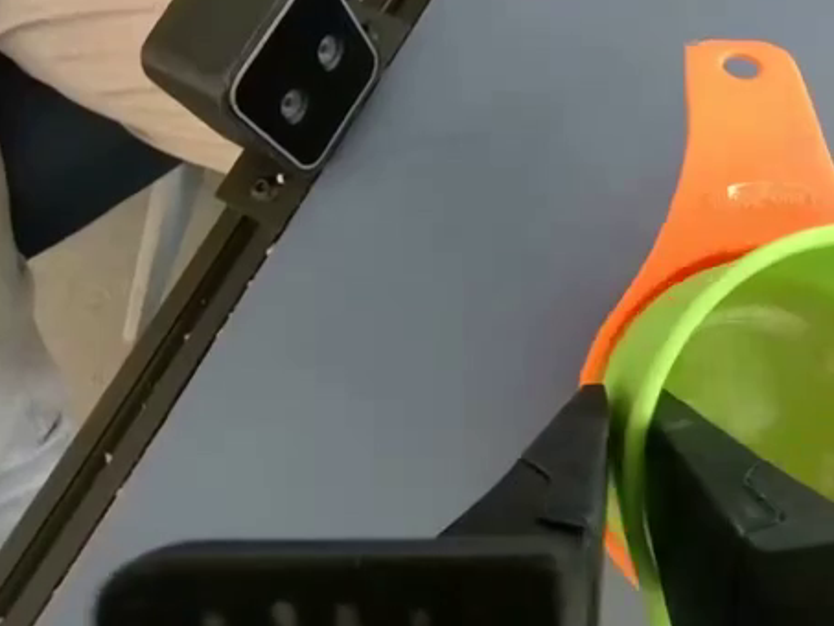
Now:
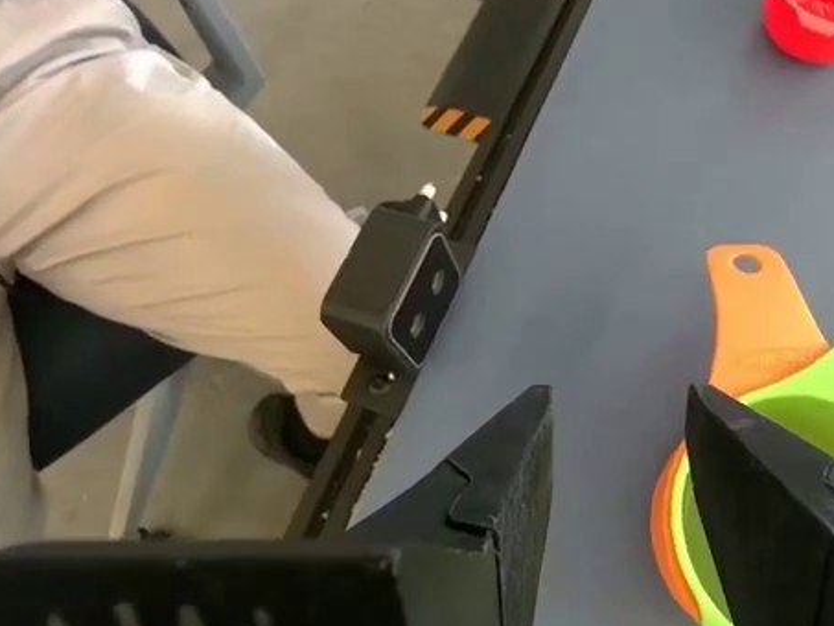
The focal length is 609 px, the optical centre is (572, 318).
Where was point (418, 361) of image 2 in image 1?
[305, 161]
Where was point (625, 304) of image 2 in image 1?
[592, 129]
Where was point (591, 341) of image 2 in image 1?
[540, 170]
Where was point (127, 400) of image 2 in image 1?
[117, 199]
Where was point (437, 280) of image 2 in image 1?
[328, 50]
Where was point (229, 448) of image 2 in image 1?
hidden
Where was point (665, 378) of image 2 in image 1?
[626, 231]
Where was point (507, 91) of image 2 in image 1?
out of view
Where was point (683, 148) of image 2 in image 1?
out of view
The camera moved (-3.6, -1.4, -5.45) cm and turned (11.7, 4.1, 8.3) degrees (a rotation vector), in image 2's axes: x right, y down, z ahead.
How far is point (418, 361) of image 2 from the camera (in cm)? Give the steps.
Match in image 1: (305, 161)
Lens distortion: small
With the camera's turn undone = (305, 161) rotated by (-11.7, -4.1, -8.3) degrees = (247, 328)
Shift in x = 247 − 418 = -171 px
Pixels from centre = 247 − 572 = -325 px
Depth = (focal length × move right − pixels from centre × move ahead) / shift = (609 × (-3.6) − (-325) × (-5.45)) / (-171) = (-2192.4 − 1771.25) / (-171) = -3963.65 / (-171) = 23.2 cm
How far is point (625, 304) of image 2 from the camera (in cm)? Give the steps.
Match in image 1: (592, 129)
Lens distortion: small
With the camera's turn undone = (592, 129) rotated by (-11.7, -4.1, -8.3) degrees = (531, 261)
Shift in x = 531 − 625 = -94 px
Pixels from centre = 531 − 572 = -41 px
Depth = (focal length × move right − pixels from centre × move ahead) / shift = (609 × (-3.6) − (-41) × (-5.45)) / (-94) = (-2192.4 − 223.45) / (-94) = -2415.85 / (-94) = 25.7 cm
